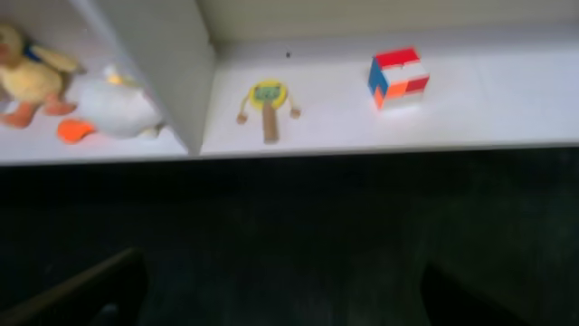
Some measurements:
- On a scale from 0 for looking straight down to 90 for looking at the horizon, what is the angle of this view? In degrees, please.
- ~28°
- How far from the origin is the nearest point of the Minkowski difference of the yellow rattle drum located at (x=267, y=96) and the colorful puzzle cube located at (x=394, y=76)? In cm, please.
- ~9.2 cm
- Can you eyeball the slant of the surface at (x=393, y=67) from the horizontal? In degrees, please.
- ~2°
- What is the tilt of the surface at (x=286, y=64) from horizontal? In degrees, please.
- ~0°
